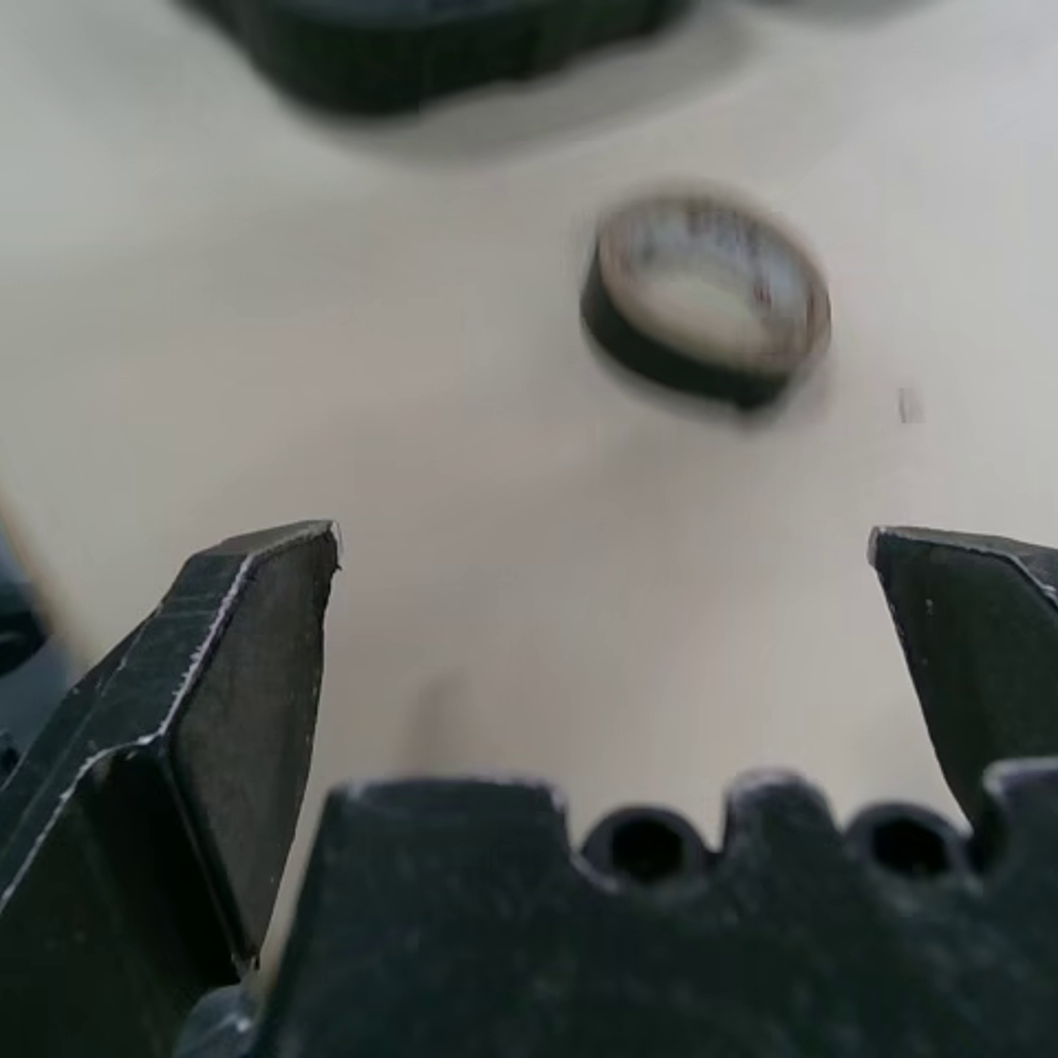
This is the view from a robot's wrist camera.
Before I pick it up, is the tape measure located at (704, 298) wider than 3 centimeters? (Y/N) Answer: Y.
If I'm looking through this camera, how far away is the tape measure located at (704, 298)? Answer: 18.5 centimeters or so.
